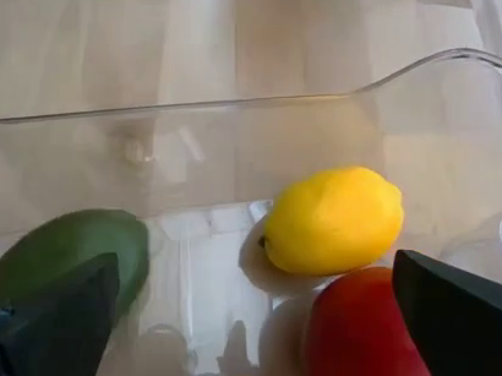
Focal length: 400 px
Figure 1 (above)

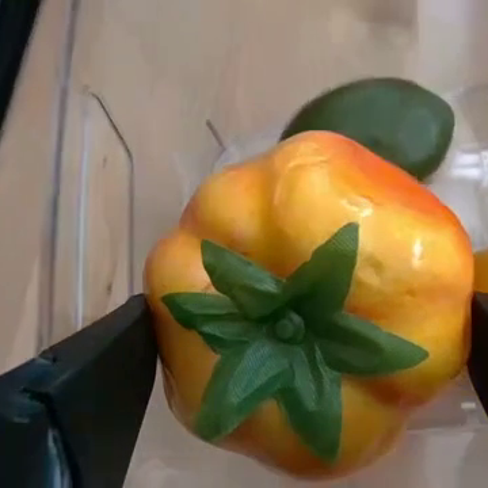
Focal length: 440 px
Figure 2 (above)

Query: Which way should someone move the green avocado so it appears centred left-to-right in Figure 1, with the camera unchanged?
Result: right
